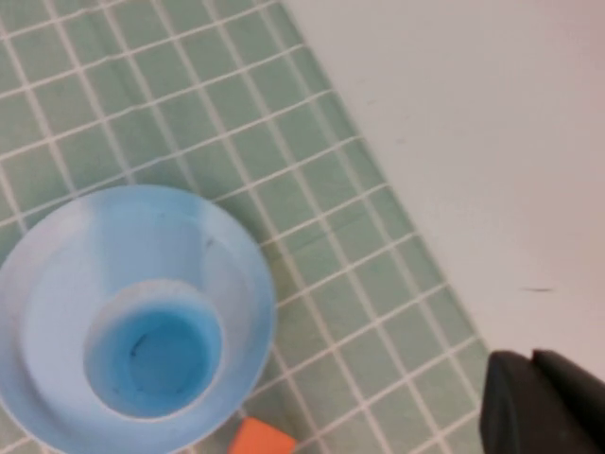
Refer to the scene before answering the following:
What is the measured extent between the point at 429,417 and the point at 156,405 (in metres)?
0.214

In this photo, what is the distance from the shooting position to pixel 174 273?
444mm

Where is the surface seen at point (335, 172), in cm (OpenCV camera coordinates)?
(3.6, -5.4, 50.6)

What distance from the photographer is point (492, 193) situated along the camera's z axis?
49.3 cm

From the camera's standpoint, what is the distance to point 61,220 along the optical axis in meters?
0.430

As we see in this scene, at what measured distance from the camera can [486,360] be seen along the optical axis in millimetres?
482

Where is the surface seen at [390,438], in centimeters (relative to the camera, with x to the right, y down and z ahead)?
(7.4, 15.9, 44.6)

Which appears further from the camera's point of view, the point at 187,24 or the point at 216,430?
the point at 187,24

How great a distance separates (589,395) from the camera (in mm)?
92

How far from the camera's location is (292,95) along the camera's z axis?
524 mm

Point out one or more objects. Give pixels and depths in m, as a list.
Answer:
- cup [152, 356]: 0.417 m
- plate [57, 256]: 0.428 m

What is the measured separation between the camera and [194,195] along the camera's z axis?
1.504ft

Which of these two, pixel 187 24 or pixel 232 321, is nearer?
pixel 232 321

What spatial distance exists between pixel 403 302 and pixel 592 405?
15.62 inches

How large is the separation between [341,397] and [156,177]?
9.13 inches

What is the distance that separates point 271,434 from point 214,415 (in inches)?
1.80

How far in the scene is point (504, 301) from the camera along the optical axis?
18.98 inches
